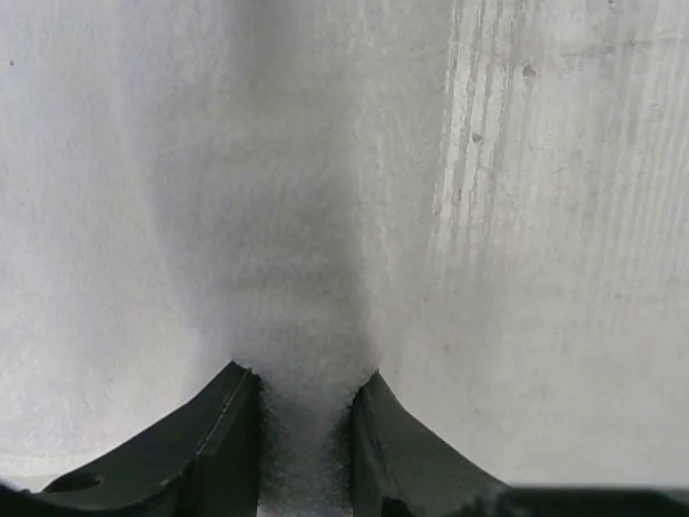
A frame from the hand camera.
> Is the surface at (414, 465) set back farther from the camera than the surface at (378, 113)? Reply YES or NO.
NO.
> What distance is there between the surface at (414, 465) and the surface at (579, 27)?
12.7 centimetres.
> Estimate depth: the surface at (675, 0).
15.9 centimetres.
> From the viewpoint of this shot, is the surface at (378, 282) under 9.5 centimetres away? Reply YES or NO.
NO.
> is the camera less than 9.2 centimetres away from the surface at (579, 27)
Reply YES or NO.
NO.
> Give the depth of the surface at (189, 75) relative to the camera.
15.4 centimetres.
